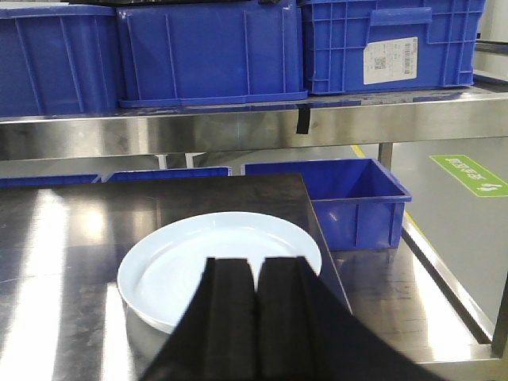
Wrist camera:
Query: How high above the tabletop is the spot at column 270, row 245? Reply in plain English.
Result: Its height is 0.0 centimeters.
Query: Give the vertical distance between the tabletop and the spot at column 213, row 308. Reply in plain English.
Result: It's 16.5 centimeters up.
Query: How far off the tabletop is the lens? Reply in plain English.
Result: It's 22.6 centimeters up.
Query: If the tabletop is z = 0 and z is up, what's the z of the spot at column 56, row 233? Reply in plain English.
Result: Its height is 0.0 centimeters.
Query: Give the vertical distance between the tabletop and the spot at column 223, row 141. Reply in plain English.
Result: Its height is 6.0 centimeters.
